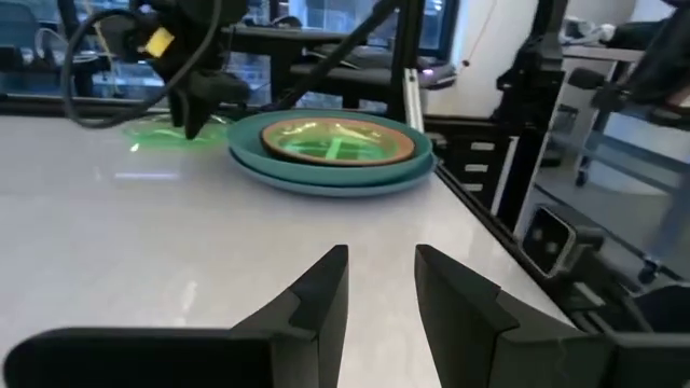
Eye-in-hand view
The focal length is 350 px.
How far back from the surface at [549, 326] is the surface at [615, 331] along the optical axis? No need to be exact.
Answer: 7 inches.
What's the depth to the surface at [250, 223]? No need to be exact.
Answer: 13 inches.
Judging from the image, how far is the orange plate seen at [336, 144] from the surface at [498, 65]? No need to be exact.
Answer: 88 inches.
how much further back is the surface at [498, 65] compared to the surface at [52, 178]
No need to be exact.
Answer: 75 inches.
Give an estimate of the distance between the surface at [250, 223] and the surface at [515, 257]. No need to be exact.
Answer: 10 inches.
